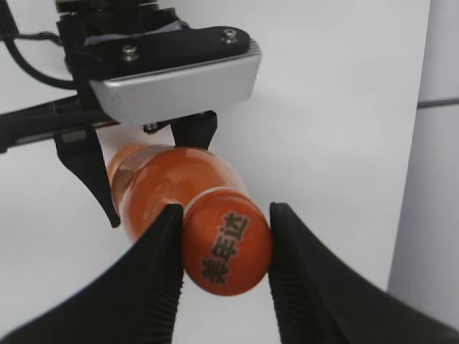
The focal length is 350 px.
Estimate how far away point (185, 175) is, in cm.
15.7
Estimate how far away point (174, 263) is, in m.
0.10
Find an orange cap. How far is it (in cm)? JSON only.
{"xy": [226, 241], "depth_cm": 10.5}
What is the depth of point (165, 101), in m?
0.15
